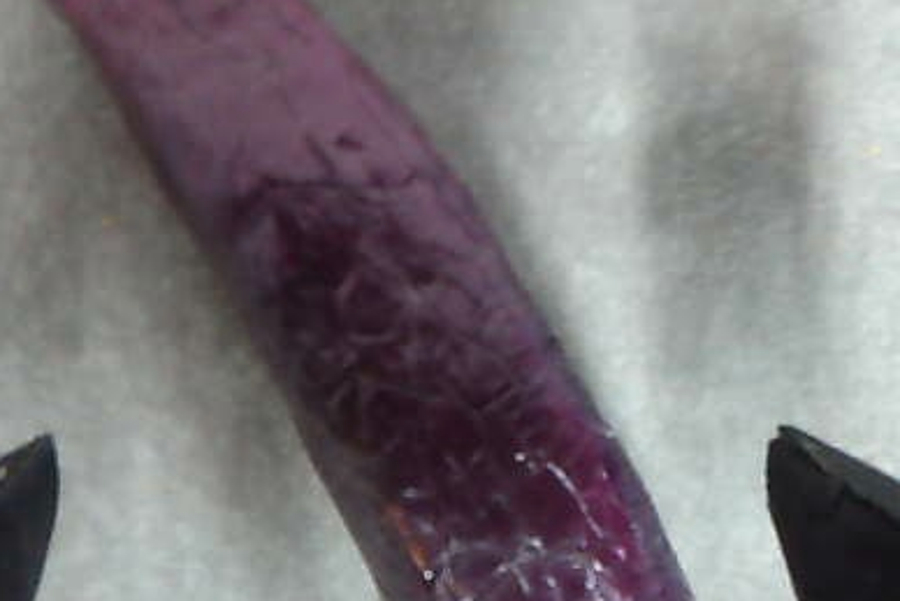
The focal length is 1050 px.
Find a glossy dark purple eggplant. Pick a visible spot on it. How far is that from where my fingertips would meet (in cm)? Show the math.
Where the fingertips would meet: at (415, 467), depth: about 13.3 cm
Glossy dark purple eggplant: at (504, 525), depth: about 13.6 cm
Forward = object depth - fingertip depth = 13.6 - 13.3 = 0.3 cm
Right of the fingertips: about 1.2 cm
Down from the fingertips: about 0.8 cm
Total distance = sqrt(forward^2 + right^2 + down^2) = sqrt(0.3^2 + 1.2^2 + 0.8^2) = 1.5 cm
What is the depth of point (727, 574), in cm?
18.1
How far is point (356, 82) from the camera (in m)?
0.146
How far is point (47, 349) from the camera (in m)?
0.158
